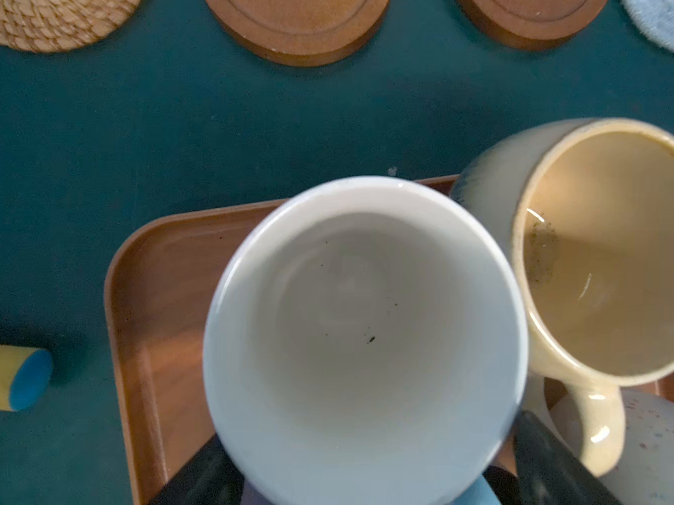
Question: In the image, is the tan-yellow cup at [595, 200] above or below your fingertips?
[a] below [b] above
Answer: b

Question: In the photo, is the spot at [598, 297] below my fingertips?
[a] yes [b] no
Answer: b

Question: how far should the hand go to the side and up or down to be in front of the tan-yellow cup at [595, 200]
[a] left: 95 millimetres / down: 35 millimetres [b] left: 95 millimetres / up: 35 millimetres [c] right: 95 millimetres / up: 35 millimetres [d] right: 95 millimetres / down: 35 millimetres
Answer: c

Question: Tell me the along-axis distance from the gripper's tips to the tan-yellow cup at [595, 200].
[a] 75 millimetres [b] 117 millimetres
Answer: a

